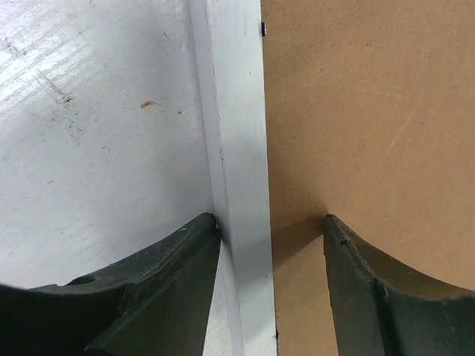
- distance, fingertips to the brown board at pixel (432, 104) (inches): 4
